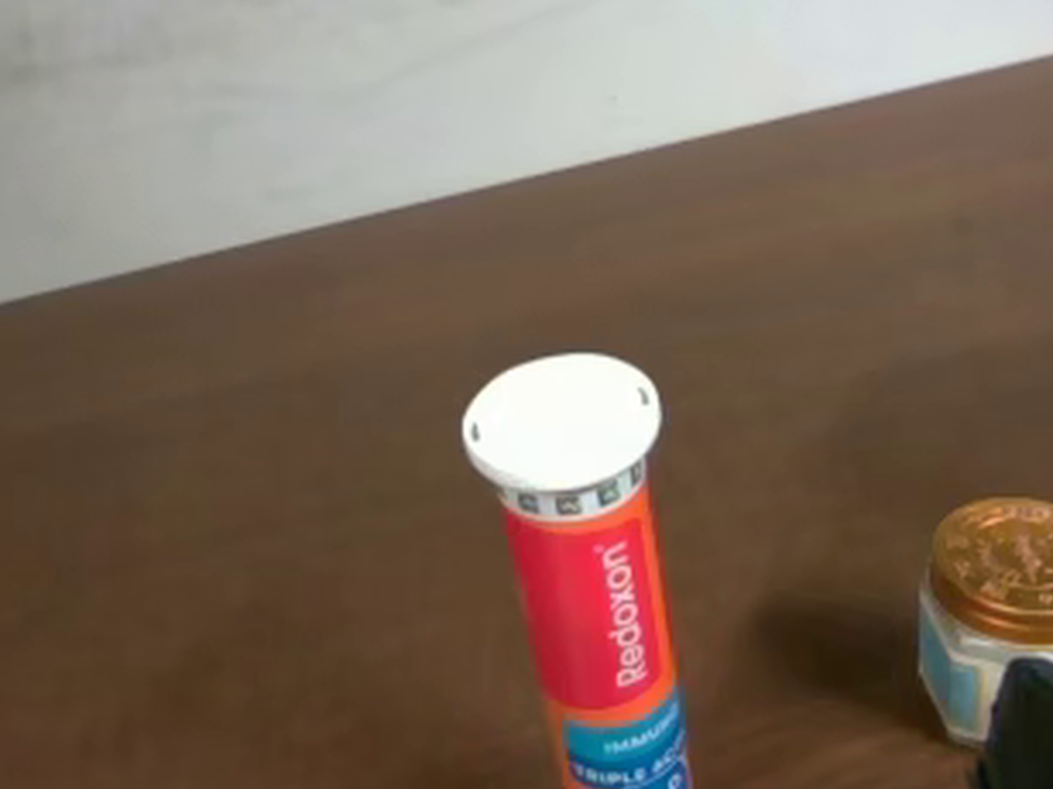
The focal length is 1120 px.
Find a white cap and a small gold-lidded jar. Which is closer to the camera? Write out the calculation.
White cap: pixel (564, 416), depth ≈ 18.3 cm
Small gold-lidded jar: pixel (1020, 598), depth ≈ 24.0 cm
Comparison: 18.3 < 24.0
Closer to the camera: white cap
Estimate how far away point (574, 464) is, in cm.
17.4
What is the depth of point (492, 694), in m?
0.316
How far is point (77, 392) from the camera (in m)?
0.519
